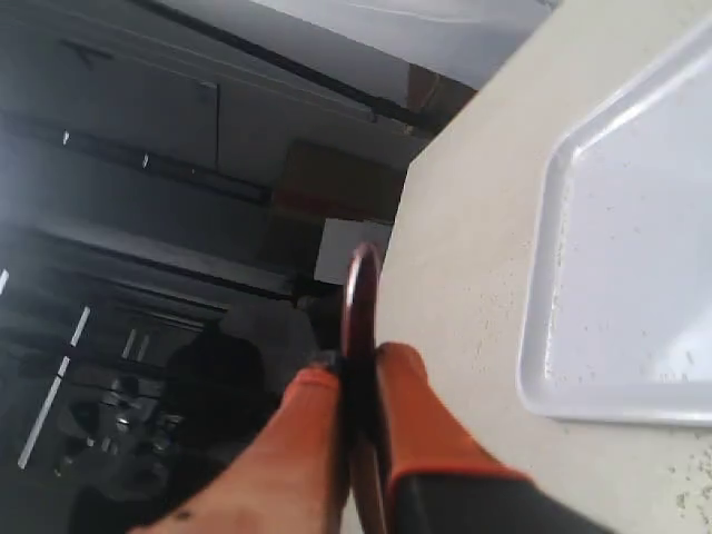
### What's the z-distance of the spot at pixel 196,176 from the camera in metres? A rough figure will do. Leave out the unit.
2.3

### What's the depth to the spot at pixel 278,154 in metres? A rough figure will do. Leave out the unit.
2.0

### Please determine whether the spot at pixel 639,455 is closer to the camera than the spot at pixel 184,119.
Yes.

